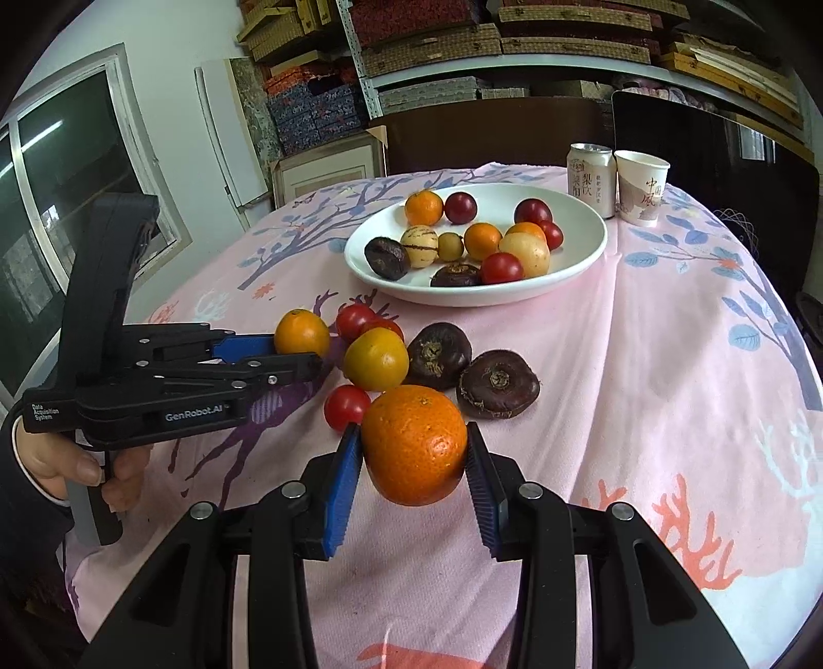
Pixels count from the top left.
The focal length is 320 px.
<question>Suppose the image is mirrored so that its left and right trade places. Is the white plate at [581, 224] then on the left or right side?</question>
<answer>Left.</answer>
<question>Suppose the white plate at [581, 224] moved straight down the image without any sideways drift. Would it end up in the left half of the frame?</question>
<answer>No.</answer>
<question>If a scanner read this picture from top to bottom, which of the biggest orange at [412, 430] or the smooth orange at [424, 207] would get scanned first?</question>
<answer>The smooth orange.</answer>
